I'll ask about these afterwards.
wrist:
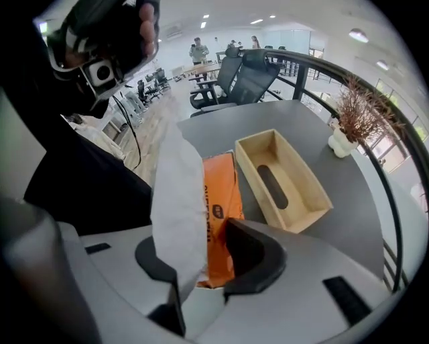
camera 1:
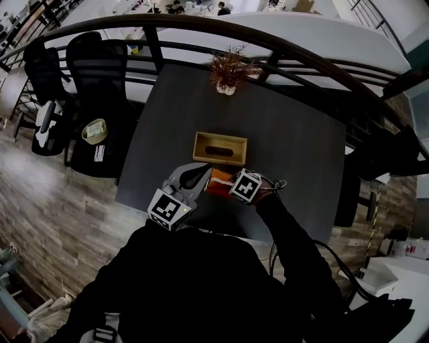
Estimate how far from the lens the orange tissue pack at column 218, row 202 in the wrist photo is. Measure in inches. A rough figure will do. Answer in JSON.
{"value_in": 4}
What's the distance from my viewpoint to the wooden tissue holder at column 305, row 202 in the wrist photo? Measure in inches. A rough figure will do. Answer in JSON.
{"value_in": 8}
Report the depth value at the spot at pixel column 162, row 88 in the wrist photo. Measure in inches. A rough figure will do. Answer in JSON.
{"value_in": 148}
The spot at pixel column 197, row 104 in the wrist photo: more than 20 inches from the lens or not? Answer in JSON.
{"value": true}
